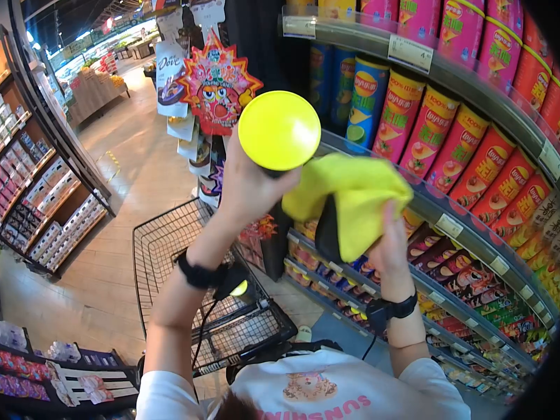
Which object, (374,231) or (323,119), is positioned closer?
(374,231)

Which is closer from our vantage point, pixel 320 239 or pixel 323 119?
pixel 320 239

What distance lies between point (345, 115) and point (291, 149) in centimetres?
39.0

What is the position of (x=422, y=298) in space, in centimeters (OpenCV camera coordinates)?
(55.6, 34.2, 64.0)

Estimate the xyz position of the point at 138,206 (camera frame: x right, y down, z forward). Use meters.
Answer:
(-1.355, -0.015, 1.752)

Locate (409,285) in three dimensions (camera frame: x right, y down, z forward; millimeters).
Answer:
(216, 126, 294)

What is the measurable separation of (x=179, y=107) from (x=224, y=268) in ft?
1.209

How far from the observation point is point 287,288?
147.0 centimetres

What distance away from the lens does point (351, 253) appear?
315mm

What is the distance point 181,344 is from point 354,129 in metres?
0.501

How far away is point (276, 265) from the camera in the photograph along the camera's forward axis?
3.839 ft

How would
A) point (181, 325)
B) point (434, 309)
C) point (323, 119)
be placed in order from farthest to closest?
point (434, 309) → point (323, 119) → point (181, 325)

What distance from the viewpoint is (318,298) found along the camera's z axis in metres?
1.310

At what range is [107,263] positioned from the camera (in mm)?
1430

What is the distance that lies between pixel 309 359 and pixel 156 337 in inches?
11.68

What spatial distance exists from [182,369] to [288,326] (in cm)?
30.1

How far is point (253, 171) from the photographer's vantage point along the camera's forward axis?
24.9 cm

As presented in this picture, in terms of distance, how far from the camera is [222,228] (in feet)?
0.849

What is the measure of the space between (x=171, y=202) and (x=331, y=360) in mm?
1911

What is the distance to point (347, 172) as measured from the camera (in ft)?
0.899

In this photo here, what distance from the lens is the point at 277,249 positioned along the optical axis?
1.046 metres

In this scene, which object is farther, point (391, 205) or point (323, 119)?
point (323, 119)

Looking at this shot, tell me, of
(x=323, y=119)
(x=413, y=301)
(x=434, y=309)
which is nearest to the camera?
(x=413, y=301)
